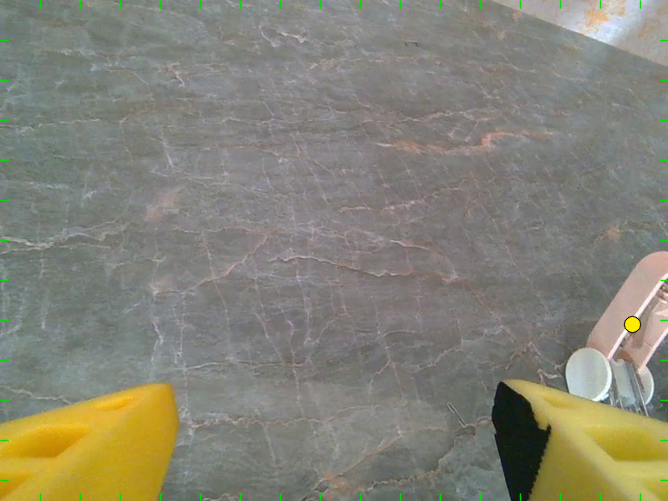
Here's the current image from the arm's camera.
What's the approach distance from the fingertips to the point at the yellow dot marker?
~8.7 cm
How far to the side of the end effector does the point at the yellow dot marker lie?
right by 13.7 cm
